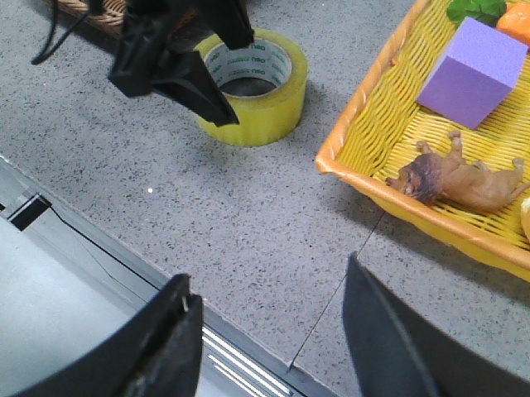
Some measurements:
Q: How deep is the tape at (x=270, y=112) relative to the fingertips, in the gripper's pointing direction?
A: 9.9 in
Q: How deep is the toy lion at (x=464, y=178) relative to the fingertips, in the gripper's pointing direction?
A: 7.9 in
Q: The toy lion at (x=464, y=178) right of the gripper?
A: yep
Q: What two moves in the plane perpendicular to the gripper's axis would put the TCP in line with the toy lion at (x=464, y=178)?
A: right 5.9 in; down 1.3 in
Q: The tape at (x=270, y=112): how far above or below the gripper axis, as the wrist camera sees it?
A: up 0.4 in
